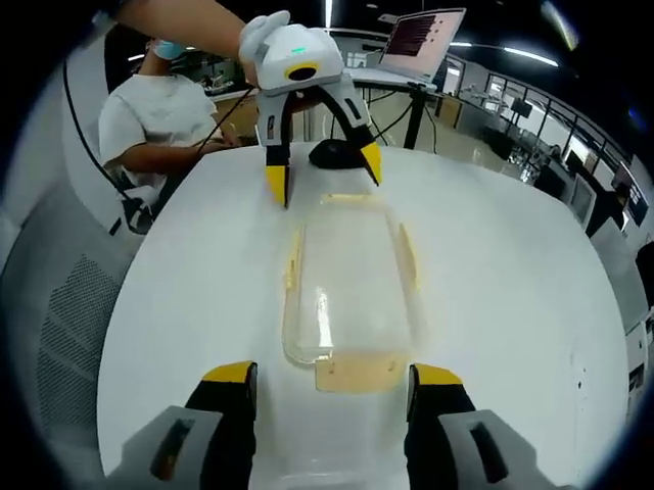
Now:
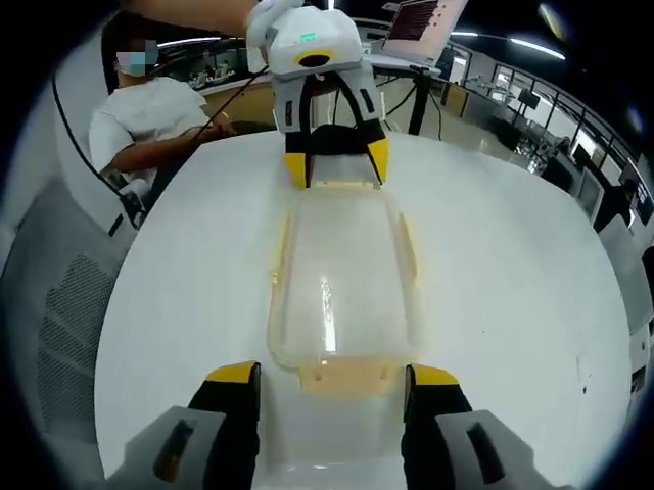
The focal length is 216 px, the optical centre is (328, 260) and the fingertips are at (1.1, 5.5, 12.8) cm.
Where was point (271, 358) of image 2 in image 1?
[285, 357]
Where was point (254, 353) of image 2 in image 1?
[258, 353]
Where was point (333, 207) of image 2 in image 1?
[337, 217]
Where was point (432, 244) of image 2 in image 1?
[429, 251]
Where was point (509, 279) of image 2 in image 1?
[502, 282]
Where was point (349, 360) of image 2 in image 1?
[359, 356]
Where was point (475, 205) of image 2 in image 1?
[468, 215]
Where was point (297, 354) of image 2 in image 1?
[309, 353]
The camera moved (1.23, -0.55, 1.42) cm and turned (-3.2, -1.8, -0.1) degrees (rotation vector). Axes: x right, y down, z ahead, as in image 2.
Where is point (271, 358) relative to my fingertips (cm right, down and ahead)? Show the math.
Match in image 1: (285, 357)
Lens distortion: small
Without the rotation = (285, 357) rotated by (3.2, 1.8, 0.1) degrees = (293, 342)
Shift in x = 293 − 271 = 22 px
Pixels from centre = 293 − 328 = -35 px
Depth = (focal length × move right − pixels from centre × move ahead) / shift = (216 × 1.23 − (-35) × 1.42) / 22 = (265.68 − (-49.7)) / 22 = 315.38 / 22 = 14.3 cm
Right of the camera ≈ -4.2 cm
Down from the camera ≈ 7.2 cm
From the fingertips = (right, down, depth) − fingertips = (-4.2, 7.2, 14.3) − (1.1, 5.5, 12.8) = (-5.3, 1.7, 1.5) cm
If I closed now, would that point be between the fingertips? no
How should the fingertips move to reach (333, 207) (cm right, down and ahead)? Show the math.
Match in image 1: (337, 217)
Lens distortion: small
Without the rotation = (337, 217) rotated by (3.2, 1.8, 0.1) degrees = (344, 204)
Shift in x = 344 − 333 = 11 px
Pixels from centre = 344 − 328 = 16 px
Depth = (focal length × move right − pixels from centre × move ahead) / shift = (216 × 1.23 − 16 × 1.42) / 11 = (265.68 − 22.72) / 11 = 242.96 / 11 = 22.1 cm
Right of the camera ≈ 0.5 cm
Down from the camera ≈ -5.6 cm
From the fingertips = (right, down, depth) − fingertips = (0.5, -5.6, 22.1) − (1.1, 5.5, 12.8) = (-0.6, -11.1, 9.3) cm
If I closed now, would that point be between the fingertips? no
